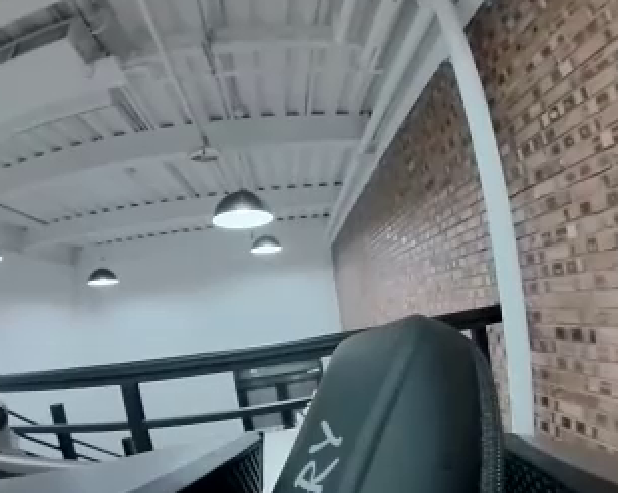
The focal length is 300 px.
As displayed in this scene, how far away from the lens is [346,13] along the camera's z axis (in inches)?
57.37

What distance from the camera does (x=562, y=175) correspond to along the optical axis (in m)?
0.816

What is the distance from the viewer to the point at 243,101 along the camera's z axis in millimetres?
2799

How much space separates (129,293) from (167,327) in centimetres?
107.7

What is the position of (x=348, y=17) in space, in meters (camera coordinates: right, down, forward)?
(0.157, -1.256, 1.480)

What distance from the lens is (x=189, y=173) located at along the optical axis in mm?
4113

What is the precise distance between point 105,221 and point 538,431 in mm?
6086

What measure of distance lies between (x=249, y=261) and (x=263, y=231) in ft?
2.199

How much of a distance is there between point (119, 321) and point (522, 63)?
23.606ft

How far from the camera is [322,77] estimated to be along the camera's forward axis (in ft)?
8.288

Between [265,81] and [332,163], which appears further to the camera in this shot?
[332,163]

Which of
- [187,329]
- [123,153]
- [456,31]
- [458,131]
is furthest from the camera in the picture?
[187,329]

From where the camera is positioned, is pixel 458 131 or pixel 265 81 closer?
pixel 458 131

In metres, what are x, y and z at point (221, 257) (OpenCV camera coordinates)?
(-1.764, 0.200, 6.187)

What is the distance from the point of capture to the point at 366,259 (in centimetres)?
365.9

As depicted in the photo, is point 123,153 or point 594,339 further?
point 123,153

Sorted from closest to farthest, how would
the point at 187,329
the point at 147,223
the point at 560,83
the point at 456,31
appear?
the point at 560,83
the point at 456,31
the point at 147,223
the point at 187,329

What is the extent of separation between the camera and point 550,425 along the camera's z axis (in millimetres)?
832

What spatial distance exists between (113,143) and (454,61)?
10.487ft

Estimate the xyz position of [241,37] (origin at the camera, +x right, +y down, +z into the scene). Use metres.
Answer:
(-0.477, -1.360, 1.847)

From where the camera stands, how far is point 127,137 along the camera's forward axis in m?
2.974

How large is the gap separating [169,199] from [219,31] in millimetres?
3541

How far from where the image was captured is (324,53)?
2.260 m
